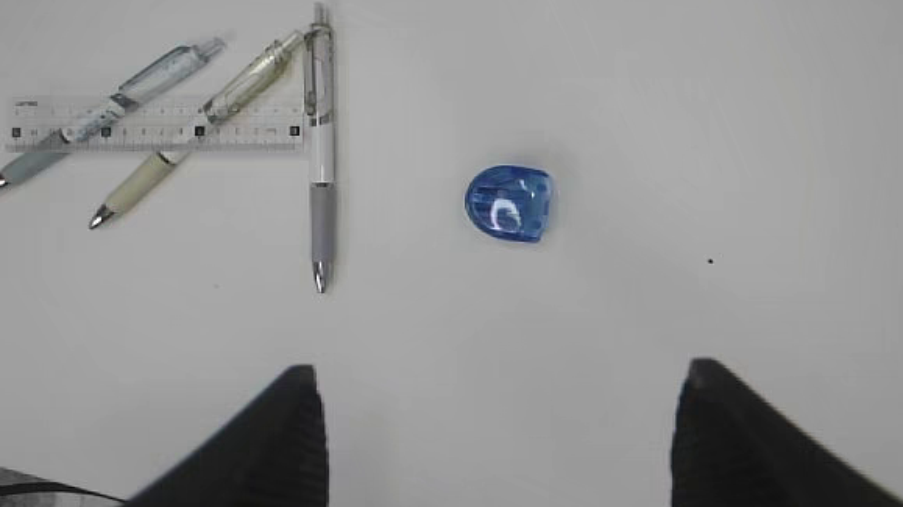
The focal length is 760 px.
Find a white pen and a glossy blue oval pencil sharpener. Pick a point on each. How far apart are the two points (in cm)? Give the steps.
White pen: pixel (320, 81), depth ≈ 39.4 cm
Glossy blue oval pencil sharpener: pixel (507, 202), depth ≈ 37.1 cm
Difference in the image plane ≈ 11.4 cm
Depth difference = 39.4 - 37.1 = 2.3 cm
Total distance = sqrt(difference in the image plane^2 + depth difference^2) = sqrt(11.4^2 + 2.3^2) = 11.6 cm
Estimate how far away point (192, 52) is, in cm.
40.6
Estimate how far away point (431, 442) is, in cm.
38.7
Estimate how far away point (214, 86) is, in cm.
40.9
